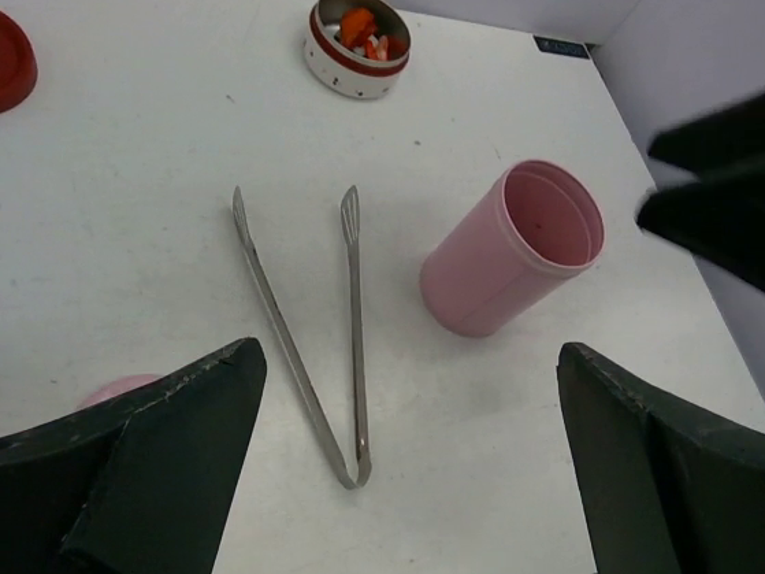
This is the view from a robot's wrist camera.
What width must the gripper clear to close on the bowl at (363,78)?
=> 11.0 centimetres
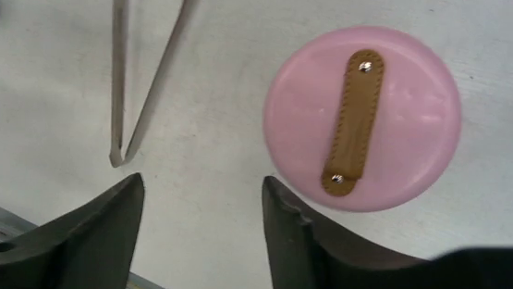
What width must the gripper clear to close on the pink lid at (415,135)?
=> 10.2 centimetres
